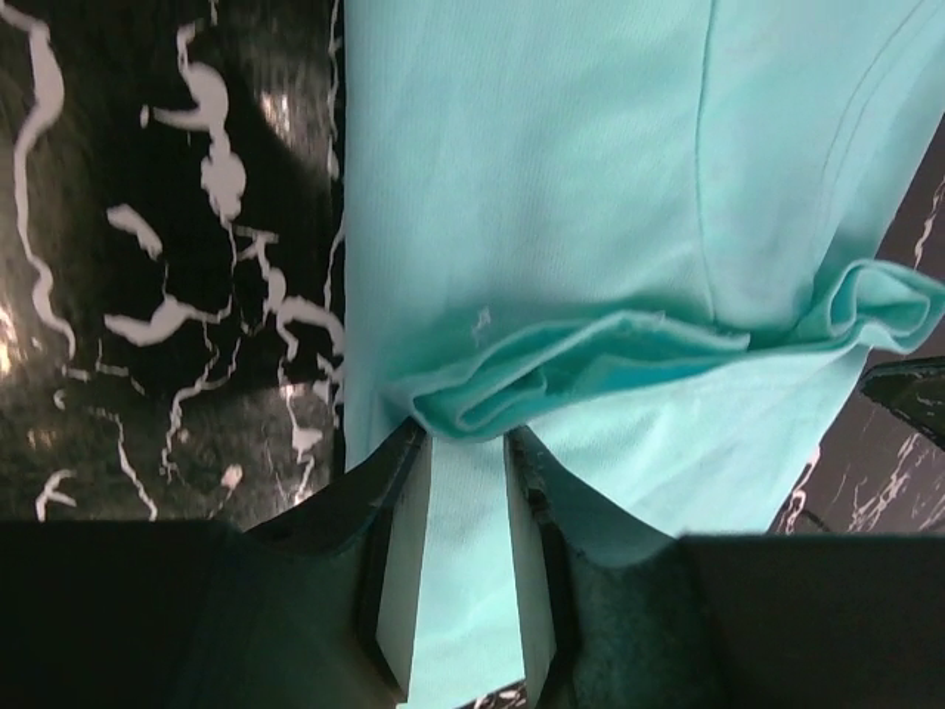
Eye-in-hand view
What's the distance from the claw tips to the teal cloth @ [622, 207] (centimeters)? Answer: 8 centimeters
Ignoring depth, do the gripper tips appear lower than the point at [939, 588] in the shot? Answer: no
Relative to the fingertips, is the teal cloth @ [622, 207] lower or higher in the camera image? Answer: higher
